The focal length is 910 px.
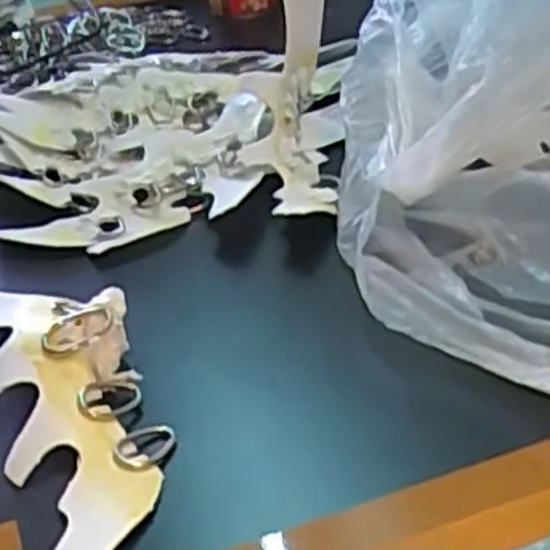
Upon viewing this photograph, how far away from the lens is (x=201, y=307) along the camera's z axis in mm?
475

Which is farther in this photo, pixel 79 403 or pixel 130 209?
pixel 130 209

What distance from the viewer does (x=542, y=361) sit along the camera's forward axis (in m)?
0.40

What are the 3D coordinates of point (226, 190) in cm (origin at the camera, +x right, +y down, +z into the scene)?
(-2.8, -5.0, 52.9)

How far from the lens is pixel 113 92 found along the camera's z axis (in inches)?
24.65

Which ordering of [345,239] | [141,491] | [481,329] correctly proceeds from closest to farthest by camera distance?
[141,491] → [481,329] → [345,239]

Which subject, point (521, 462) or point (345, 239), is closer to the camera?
point (521, 462)

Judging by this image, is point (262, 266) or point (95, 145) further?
point (95, 145)

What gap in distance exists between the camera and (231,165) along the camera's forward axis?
0.55 m

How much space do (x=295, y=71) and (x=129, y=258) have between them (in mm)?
183

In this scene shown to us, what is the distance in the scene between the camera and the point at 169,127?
60.2 centimetres

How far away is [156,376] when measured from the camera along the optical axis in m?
0.43

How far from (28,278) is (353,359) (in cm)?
18.5

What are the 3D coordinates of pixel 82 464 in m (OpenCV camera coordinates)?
(-0.080, 0.078, 0.377)

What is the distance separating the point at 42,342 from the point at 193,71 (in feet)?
0.99

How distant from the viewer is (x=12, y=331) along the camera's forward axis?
43.8 centimetres

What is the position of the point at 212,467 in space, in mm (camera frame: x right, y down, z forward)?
(-26, 81, 386)

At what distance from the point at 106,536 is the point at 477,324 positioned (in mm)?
195

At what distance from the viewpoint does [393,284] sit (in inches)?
18.11

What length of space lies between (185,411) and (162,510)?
55 millimetres

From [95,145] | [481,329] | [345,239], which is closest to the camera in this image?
[481,329]

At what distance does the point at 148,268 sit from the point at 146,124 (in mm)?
146

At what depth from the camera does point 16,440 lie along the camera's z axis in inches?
15.32
